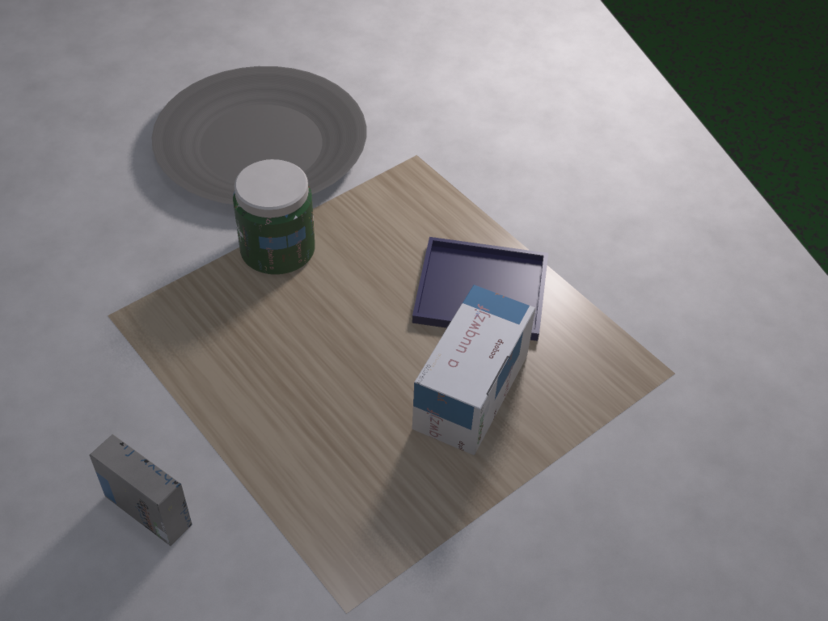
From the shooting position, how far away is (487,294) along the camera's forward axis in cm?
102.8

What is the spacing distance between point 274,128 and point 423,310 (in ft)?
1.107

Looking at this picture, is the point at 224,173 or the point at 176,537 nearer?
the point at 176,537

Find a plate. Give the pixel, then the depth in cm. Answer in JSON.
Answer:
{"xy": [257, 128], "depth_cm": 129.0}

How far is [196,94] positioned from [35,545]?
2.004 ft

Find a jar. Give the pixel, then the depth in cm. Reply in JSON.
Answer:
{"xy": [274, 217], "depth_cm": 107.3}

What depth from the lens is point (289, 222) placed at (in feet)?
3.546

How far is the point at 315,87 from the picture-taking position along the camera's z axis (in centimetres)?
132.4

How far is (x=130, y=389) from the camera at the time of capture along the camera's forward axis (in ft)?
3.407

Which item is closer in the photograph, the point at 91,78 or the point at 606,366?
the point at 606,366

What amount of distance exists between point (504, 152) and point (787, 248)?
0.346 meters

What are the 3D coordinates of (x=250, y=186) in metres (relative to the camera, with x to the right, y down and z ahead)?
(-0.168, -0.127, 1.083)

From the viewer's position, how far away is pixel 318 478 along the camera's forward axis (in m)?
0.979

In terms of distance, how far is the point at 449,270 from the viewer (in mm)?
1148

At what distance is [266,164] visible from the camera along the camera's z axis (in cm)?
110.5

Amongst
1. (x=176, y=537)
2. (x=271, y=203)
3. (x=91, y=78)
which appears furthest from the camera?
(x=91, y=78)

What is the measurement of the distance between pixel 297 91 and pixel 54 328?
440 mm

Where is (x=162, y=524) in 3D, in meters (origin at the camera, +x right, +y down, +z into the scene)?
(-0.214, 0.182, 0.901)

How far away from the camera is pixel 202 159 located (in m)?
1.251
